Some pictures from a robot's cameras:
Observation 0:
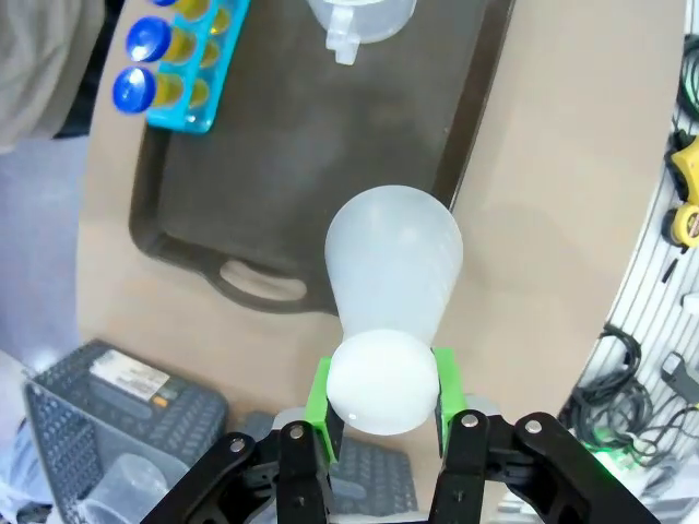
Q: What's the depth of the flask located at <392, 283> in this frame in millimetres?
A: Around 165 millimetres
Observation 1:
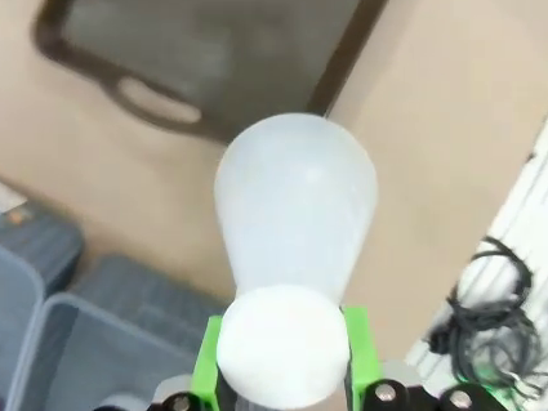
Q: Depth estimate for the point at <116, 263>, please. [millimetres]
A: Around 441 millimetres
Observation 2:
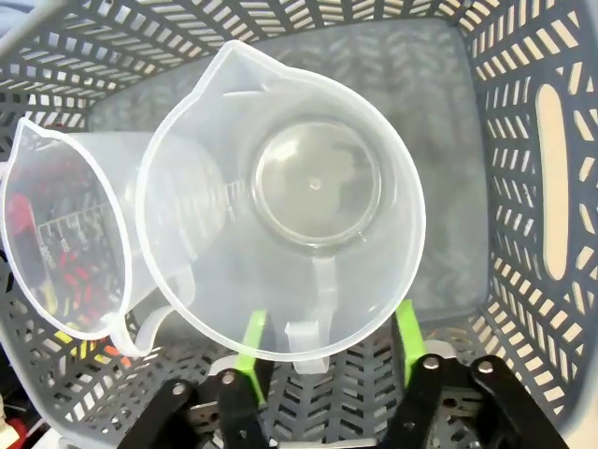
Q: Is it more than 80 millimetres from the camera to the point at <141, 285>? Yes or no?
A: Yes
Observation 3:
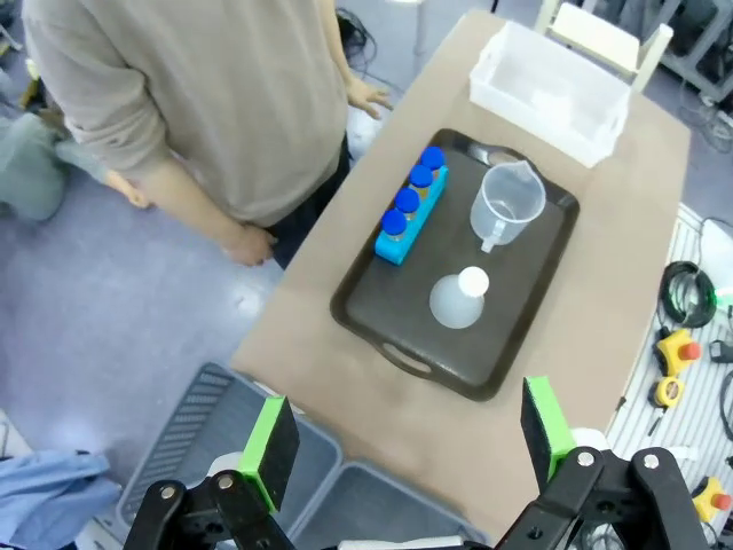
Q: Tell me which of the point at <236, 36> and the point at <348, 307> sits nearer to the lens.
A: The point at <236, 36>
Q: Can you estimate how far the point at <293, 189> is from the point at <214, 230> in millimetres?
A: Around 156 millimetres
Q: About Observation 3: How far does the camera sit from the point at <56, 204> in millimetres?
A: Around 1727 millimetres
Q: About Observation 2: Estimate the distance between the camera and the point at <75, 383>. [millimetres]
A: Around 184 millimetres
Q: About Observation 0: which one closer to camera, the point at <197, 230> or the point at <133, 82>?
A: The point at <133, 82>
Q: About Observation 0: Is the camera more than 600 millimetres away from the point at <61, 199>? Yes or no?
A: Yes
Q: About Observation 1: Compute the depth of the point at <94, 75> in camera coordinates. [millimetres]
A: Around 396 millimetres
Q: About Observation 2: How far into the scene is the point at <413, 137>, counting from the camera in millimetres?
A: Around 192 millimetres
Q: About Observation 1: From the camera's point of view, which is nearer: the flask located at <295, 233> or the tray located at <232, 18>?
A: The flask
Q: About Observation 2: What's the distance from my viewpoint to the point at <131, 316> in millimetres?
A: Around 256 millimetres
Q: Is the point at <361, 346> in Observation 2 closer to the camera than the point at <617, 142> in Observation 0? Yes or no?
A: Yes
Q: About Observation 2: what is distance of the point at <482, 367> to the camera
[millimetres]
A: Around 91 millimetres
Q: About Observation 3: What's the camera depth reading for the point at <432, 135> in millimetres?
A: Around 722 millimetres
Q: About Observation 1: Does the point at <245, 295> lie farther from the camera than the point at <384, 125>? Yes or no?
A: No
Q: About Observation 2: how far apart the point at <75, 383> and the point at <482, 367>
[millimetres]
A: Around 244 millimetres
